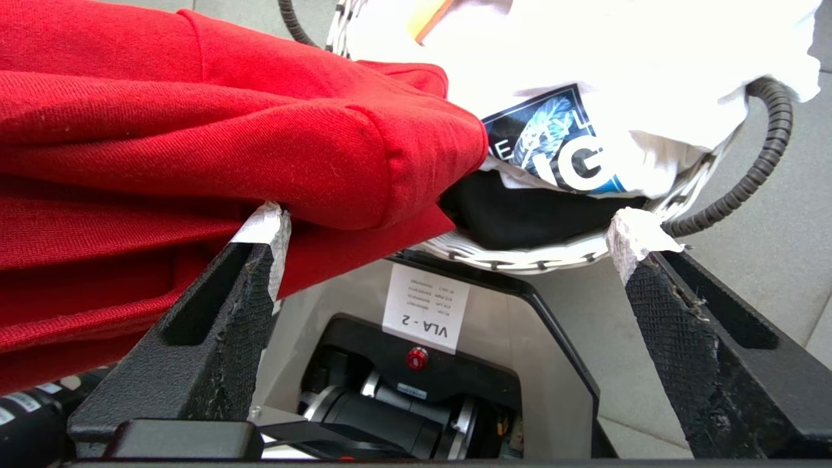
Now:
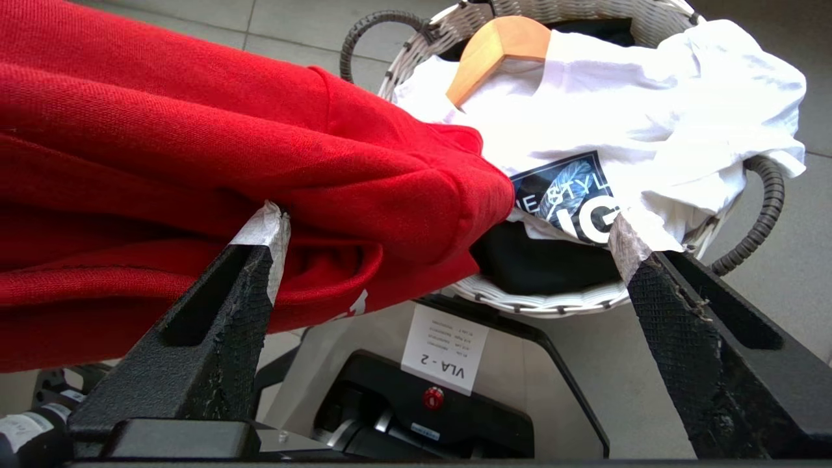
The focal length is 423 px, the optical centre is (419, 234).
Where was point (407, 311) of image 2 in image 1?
[385, 269]
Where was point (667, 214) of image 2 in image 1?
[657, 154]
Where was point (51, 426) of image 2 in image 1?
[10, 417]
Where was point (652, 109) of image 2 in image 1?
[640, 29]
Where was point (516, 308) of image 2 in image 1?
[493, 265]
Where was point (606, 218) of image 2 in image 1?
[588, 162]
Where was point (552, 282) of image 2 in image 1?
[533, 234]
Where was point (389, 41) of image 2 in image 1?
out of view
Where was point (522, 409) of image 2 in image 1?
[509, 366]
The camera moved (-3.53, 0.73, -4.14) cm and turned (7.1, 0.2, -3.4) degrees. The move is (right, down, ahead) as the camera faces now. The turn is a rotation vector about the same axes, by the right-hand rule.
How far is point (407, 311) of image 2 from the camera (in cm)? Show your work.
Match in image 1: (385, 269)
Lens distortion: small
With the camera's turn undone = (385, 269) rotated by (-7.1, -0.2, 3.4) degrees = (379, 320)
Parallax in x = 379 − 407 = -28 px
Pixels from centre = 379 − 419 = -40 px
Depth = (focal length × move right − pixels from centre × move ahead) ÷ parallax = (423 × (-3.53) − (-40) × (-4.14)) ÷ (-28) = (-1493.19 − 165.6) ÷ (-28) = -1658.79 ÷ (-28) = 59.2 cm
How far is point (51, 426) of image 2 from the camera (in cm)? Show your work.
Match in image 1: (10, 417)
Lens distortion: small
With the camera's turn undone = (10, 417) rotated by (-7.1, -0.2, 3.4) degrees = (-30, 457)
Parallax in x = -30 − 51 = -81 px
Pixels from centre = -30 − 419 = -449 px
Depth = (focal length × move right − pixels from centre × move ahead) ÷ parallax = (423 × (-3.53) − (-449) × (-4.14)) ÷ (-81) = (-1493.19 − 1858.86) ÷ (-81) = -3352.05 ÷ (-81) = 41.4 cm
